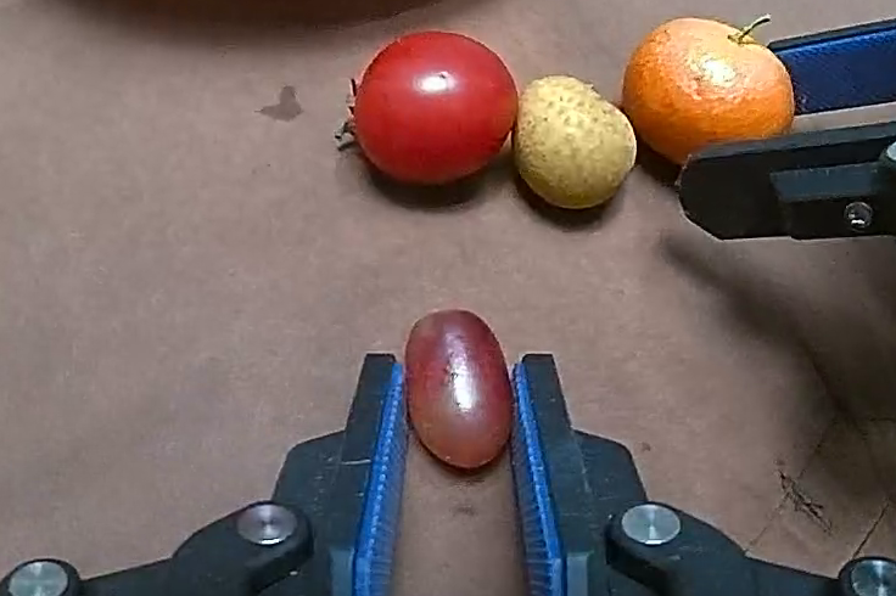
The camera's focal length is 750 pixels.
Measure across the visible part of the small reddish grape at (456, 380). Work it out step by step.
Actual size ≈ 2.9 cm
Endpoints: (449, 309), (467, 473)
Size in pixels = √((467 - 449)² + (473 - 309)²) = 165 px
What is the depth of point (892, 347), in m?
0.150
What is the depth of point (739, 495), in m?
0.127
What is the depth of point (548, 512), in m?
0.082
